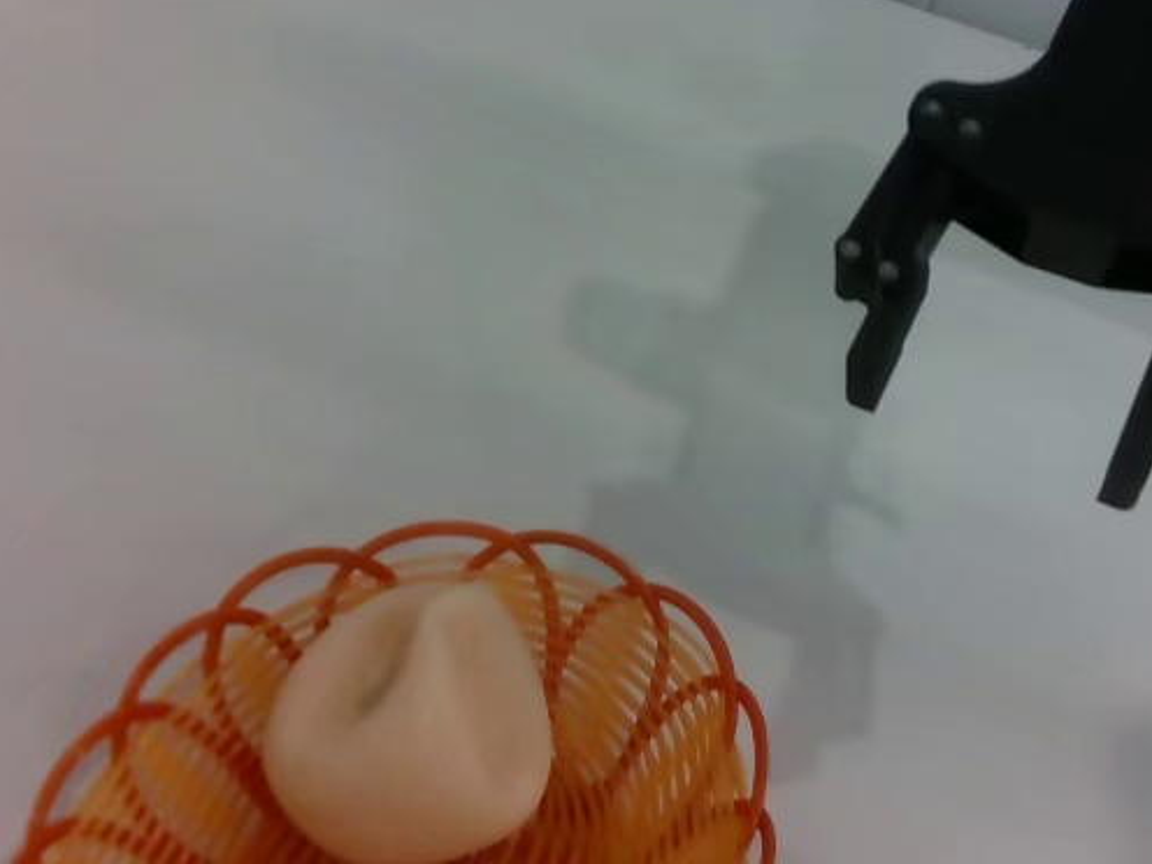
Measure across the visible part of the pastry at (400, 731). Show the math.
Real size: about 5.9 cm
Edge pixels: (270, 787), (537, 673)
Size in the image = sqrt((537 - 270)^2 + (787 - 673)^2) = 290 px
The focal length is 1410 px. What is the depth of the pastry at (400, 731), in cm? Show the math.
Distance = focal length * real size / size in the image = 1410 * 5.9 / 290 = 28.7 cm
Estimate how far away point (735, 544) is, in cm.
42.7
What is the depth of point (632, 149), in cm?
60.5
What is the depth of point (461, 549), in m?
0.37
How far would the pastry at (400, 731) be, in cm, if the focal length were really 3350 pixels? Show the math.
Distance = focal length * real size / size in the image = 3350 * 5.9 / 290 = 68.2 cm
